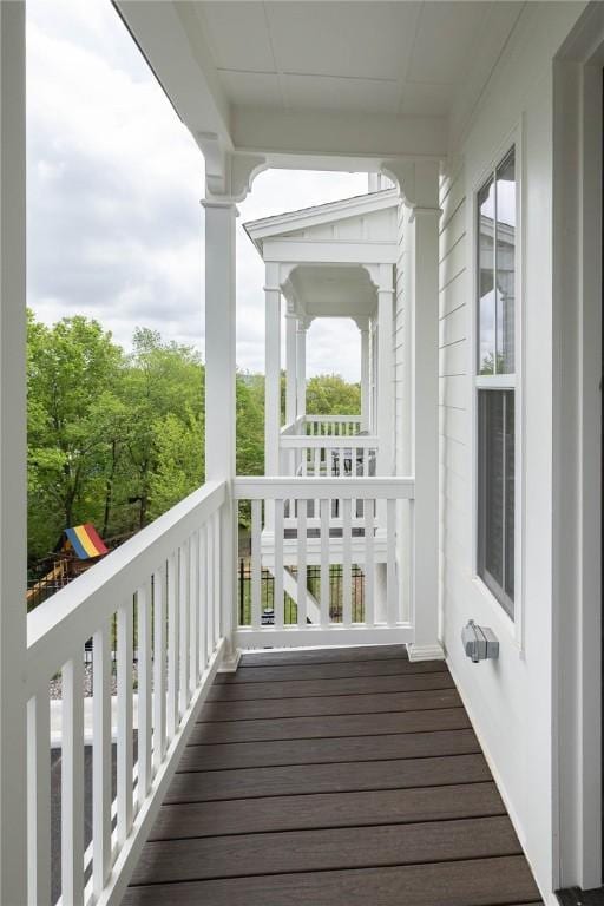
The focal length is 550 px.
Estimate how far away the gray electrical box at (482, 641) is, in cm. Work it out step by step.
Endpoints: (473, 620), (473, 663)
True size ≈ 15.6 cm
Size in pixels = 663 − 620 = 43 px
Distance from the camera = focal length × true size / size in pixels = 550 × 15.6 / 43 = 199.5 cm
